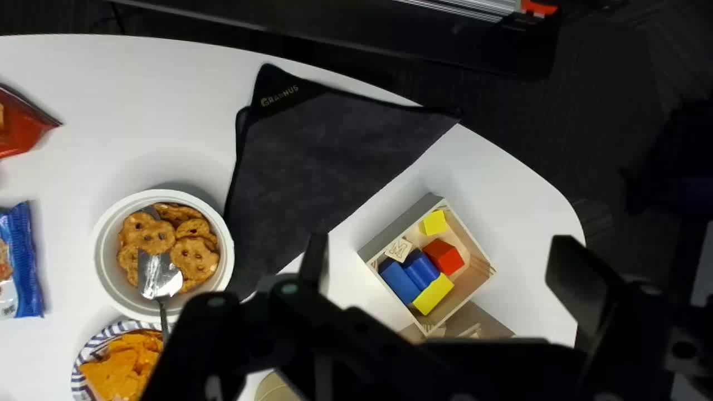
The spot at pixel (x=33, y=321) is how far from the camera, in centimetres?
Close to 50.1 cm.
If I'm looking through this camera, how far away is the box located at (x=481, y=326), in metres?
The camera is 0.521 m from the box located at (x=481, y=326).
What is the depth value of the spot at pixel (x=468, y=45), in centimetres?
I'd estimate 61.1 cm.
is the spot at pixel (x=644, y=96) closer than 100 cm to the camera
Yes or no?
no
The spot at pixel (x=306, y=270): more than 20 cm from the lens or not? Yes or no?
no
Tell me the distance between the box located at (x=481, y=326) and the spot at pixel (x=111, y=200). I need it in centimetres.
It's about 48.7 cm.
